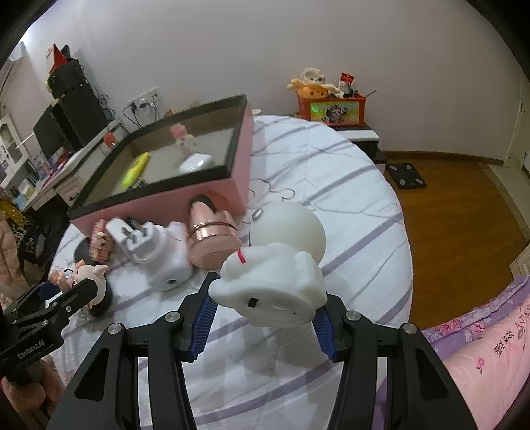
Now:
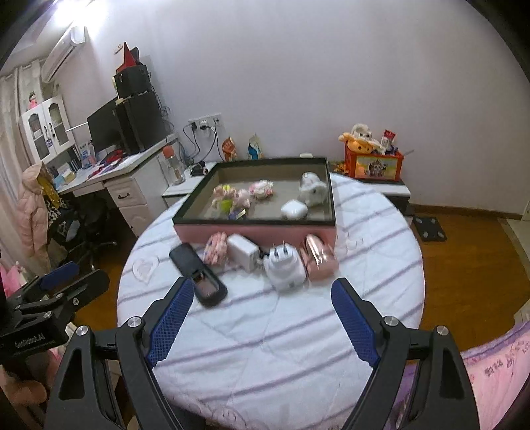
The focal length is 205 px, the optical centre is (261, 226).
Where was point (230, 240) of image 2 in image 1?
[108, 226]
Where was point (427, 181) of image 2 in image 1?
[396, 126]
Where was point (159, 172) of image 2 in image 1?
hidden
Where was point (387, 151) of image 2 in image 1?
[346, 95]
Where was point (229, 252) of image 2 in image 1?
[113, 241]
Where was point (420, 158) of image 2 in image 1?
[386, 101]
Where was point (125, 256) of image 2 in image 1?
hidden
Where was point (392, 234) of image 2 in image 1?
[346, 177]
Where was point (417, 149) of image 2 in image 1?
[381, 92]
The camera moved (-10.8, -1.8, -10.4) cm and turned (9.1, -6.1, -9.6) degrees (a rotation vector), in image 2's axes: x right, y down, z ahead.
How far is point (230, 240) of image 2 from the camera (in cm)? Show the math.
In image 1: (108, 226)
Lens distortion: too large to triangulate
Estimated depth ≈ 30.8 cm
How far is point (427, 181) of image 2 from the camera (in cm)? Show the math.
In image 1: (396, 126)
Lens distortion: too large to triangulate
Estimated depth ≈ 112.1 cm
